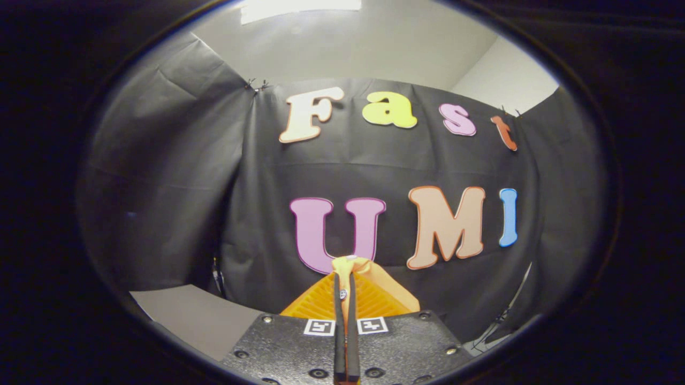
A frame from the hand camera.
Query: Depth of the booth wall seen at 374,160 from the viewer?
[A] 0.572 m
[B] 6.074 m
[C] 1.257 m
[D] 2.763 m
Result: [A]
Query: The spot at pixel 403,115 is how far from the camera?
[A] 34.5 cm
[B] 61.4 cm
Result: [B]
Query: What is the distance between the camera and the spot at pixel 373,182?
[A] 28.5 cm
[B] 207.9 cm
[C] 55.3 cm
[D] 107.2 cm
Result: [C]
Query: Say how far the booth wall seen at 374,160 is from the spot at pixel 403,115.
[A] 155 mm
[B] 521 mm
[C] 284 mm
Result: [C]
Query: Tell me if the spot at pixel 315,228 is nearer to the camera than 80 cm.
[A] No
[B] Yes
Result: [B]
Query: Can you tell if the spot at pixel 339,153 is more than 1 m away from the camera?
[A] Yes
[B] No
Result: [B]
